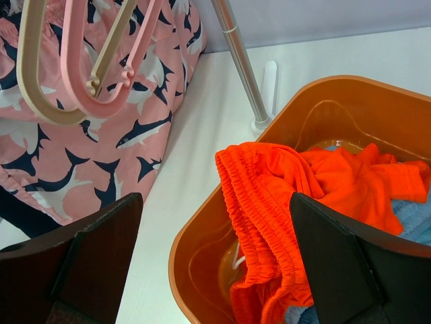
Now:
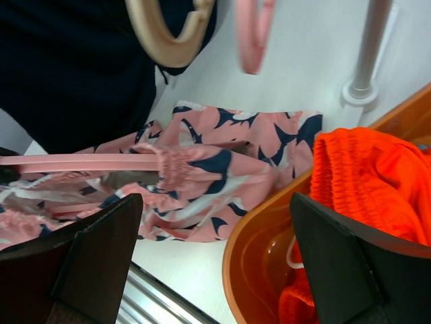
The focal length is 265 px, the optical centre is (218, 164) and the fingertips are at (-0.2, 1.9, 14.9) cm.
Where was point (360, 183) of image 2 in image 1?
[257, 181]
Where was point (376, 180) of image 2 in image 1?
[270, 177]
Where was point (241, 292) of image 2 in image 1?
[194, 301]
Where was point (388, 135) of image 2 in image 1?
[267, 143]
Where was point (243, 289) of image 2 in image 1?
[196, 298]
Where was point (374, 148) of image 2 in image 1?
[258, 154]
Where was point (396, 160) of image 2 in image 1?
[278, 159]
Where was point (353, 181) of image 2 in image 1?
[250, 180]
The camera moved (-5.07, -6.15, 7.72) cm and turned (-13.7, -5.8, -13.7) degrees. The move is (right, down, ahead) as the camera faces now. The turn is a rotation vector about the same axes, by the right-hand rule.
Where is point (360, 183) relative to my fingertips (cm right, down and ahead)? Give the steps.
In image 1: (257, 181)
Lens distortion: small
Corrected for the turn = (257, 181) rotated by (13.7, 5.8, 13.7) degrees = (288, 130)
Disparity in x = 288 - 360 = -72 px
Pixels from centre = 288 - 218 = 70 px
Depth = (focal length * move right - pixels from centre * move ahead) / disparity = (265 * (-5.07) - 70 * 7.72) / (-72) = (-1343.55 - 540.4) / (-72) = -1883.95 / (-72) = 26.2 cm
Right of the camera ~ 14.3 cm
Down from the camera ~ 1.8 cm
From the fingertips = (right, down, depth) - fingertips = (14.3, 1.8, 26.2) - (-0.2, 1.9, 14.9) = (14.5, -0.1, 11.3) cm
If I closed now, would that point be between the fingertips? no
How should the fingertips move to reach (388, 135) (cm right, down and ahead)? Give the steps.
In image 1: (267, 143)
Lens distortion: small
Corrected for the turn = (267, 143) rotated by (13.7, 5.8, 13.7) degrees = (310, 93)
Disparity in x = 310 - 388 = -78 px
Pixels from centre = 310 - 218 = 92 px
Depth = (focal length * move right - pixels from centre * move ahead) / disparity = (265 * (-5.07) - 92 * 7.72) / (-78) = (-1343.55 - 710.24) / (-78) = -2053.79 / (-78) = 26.3 cm
Right of the camera ~ 17.1 cm
Down from the camera ~ -3.0 cm
From the fingertips = (right, down, depth) - fingertips = (17.1, -3.0, 26.3) - (-0.2, 1.9, 14.9) = (17.3, -4.9, 11.4) cm
If I closed now, would that point be between the fingertips? no
